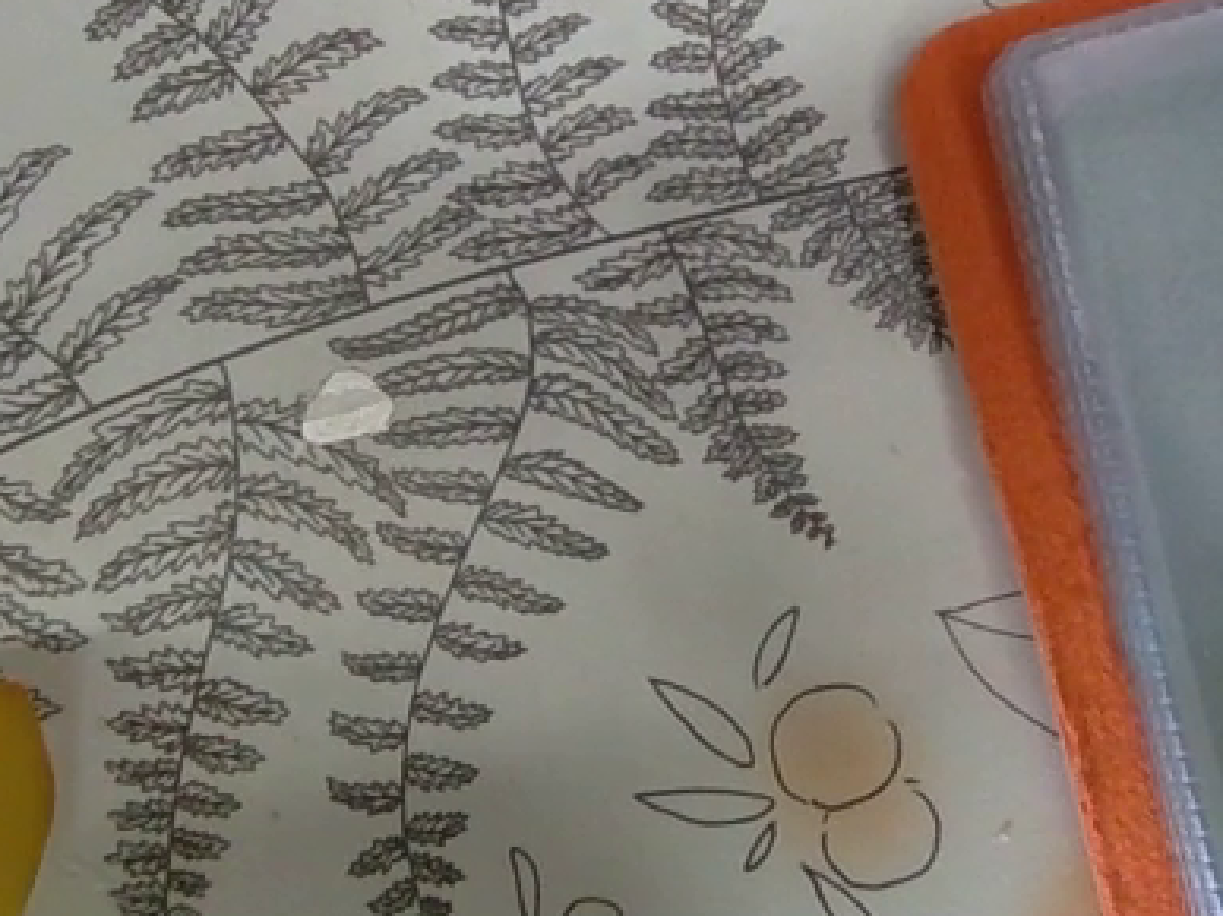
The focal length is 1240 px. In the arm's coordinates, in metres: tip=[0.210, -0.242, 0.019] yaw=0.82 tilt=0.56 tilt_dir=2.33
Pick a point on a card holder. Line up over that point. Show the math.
Card holder: at (1028, 440)
Spot straight below the gripper: (653, 711)
Error right in the image: about 0.030 m
Error up in the image: about 0.022 m
Image right, in the arm's axes = (cos(yaw), sin(yaw)) = (cos(0.82), sin(0.82)) = (0.682, 0.731)
Image up, in the arm's axes = (-sin(yaw), cos(yaw)) = (-0.731, 0.682)
Move = error right * image right + error up * image up = 0.030 * (0.682, 0.731) + 0.022 * (-0.731, 0.682) = (0.004, 0.037) m
Goal = tip + move = (0.210, -0.242) + (0.004, 0.037) = (0.214, -0.205) m
Length of the move = sqrt(0.004^2 + 0.037^2) = 0.037 m
Lined up already (within 0.02 m)? 0.037 >= 0.02, so no
